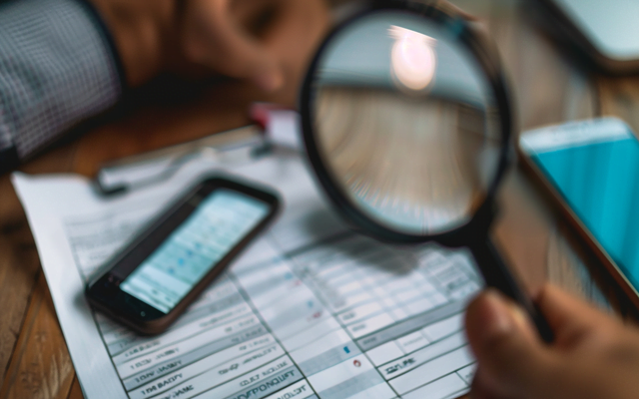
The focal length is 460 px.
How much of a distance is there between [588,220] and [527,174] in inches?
3.4

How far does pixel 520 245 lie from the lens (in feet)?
1.31

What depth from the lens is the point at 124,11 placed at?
21.6 inches

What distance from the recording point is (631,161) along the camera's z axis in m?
0.44

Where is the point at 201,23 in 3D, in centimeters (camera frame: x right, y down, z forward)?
(-14, -21, 56)

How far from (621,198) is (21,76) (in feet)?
1.92

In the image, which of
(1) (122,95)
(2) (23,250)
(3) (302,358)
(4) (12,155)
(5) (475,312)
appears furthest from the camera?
(1) (122,95)

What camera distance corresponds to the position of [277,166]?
51cm

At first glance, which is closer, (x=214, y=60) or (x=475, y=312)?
(x=475, y=312)

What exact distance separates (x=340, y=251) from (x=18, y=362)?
0.25 meters

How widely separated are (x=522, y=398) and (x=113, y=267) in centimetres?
29

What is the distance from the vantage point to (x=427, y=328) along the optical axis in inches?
13.4

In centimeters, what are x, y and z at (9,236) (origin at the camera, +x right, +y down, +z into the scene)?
(-27, 3, 40)

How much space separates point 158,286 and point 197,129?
0.84ft

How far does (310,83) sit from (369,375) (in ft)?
0.77

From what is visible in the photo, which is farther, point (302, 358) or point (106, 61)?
point (106, 61)

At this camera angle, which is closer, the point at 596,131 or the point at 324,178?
the point at 324,178

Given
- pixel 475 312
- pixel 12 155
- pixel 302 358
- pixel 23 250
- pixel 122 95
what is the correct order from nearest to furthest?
pixel 475 312 < pixel 302 358 < pixel 23 250 < pixel 12 155 < pixel 122 95

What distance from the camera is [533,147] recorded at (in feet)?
1.54

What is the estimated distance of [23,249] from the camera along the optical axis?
1.27 ft

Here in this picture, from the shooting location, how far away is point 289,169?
19.9 inches

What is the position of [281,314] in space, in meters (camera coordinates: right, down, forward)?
(-0.03, 0.09, 0.35)

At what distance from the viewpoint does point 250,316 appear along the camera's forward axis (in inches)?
13.7
